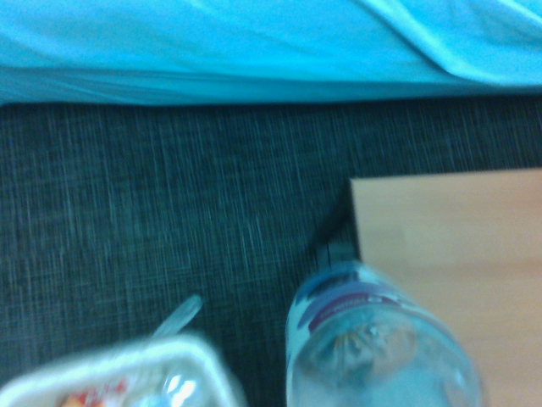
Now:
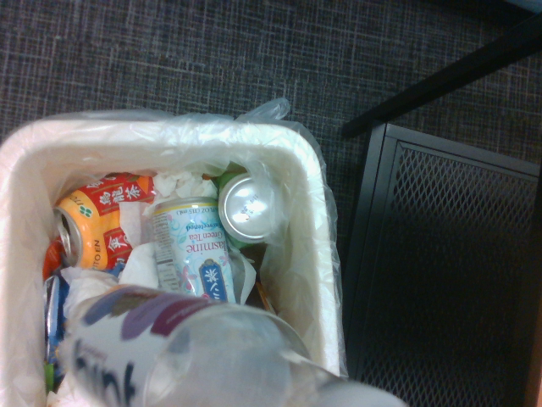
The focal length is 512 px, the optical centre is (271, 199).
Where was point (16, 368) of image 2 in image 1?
out of view
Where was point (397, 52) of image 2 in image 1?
[332, 159]
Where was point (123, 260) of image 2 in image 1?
out of view
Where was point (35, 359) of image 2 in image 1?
out of view
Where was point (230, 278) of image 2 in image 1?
out of view
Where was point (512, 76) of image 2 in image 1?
[450, 139]
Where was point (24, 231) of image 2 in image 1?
out of view
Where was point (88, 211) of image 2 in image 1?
out of view
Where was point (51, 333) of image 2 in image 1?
out of view
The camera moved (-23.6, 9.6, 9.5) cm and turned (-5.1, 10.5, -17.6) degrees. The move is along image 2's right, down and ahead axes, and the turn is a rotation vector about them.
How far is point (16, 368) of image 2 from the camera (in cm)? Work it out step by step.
Match in image 1: out of view, so can't triangulate
Estimated depth: about 36.2 cm
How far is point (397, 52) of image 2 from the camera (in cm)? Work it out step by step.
Match in image 1: (332, 159)
Lens distortion: small
Without the rotation = (332, 159) rotated by (5.1, -10.5, 17.6) degrees = (256, 120)
Shift in x = 256 - 397 = -141 px
Pixels from centre = 256 - 271 = -15 px
Depth = (focal length * move right - pixels from centre * move ahead) / shift = (512 * (-23.6) - (-15) * 9.5) / (-141) = (-12083.2 - (-142.5)) / (-141) = -11940.7 / (-141) = 84.7 cm
